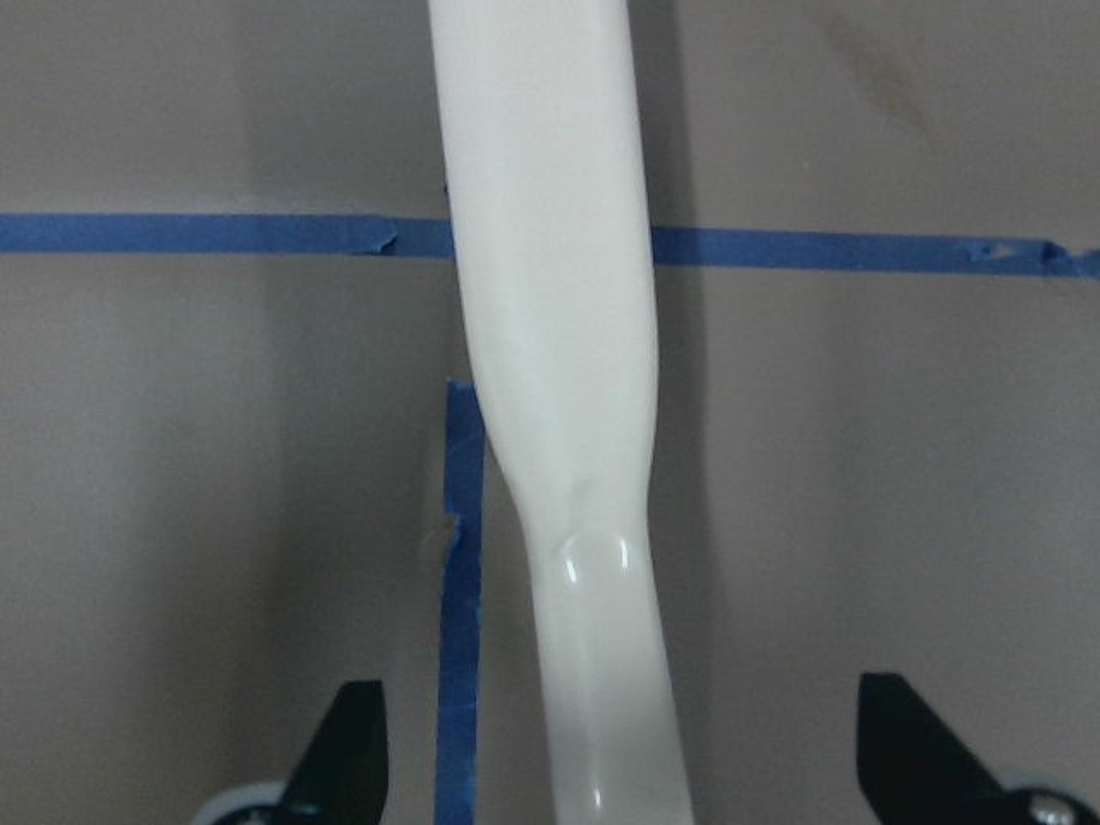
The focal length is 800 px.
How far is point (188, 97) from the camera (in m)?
0.20
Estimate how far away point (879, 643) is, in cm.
20.6
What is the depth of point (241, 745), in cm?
20.0
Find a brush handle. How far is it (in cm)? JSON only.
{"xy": [533, 76], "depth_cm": 15.4}
